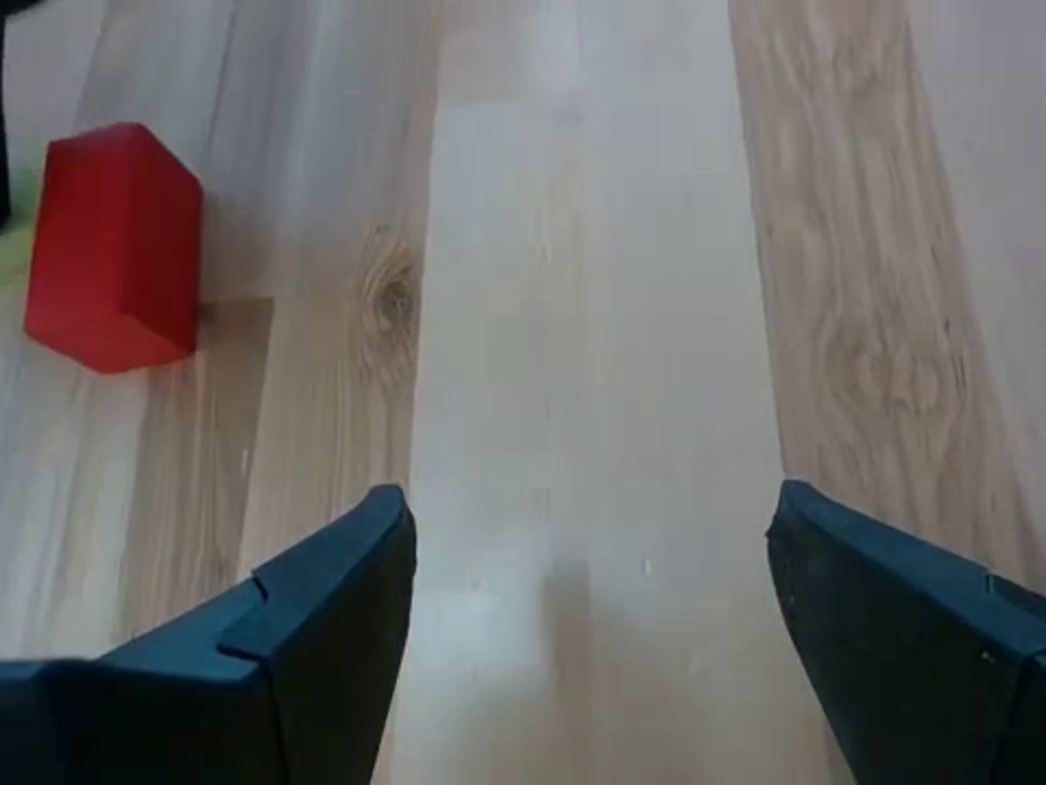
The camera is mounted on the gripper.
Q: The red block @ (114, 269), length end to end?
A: Approximately 6.7 cm
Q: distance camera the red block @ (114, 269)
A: Approximately 17.7 cm
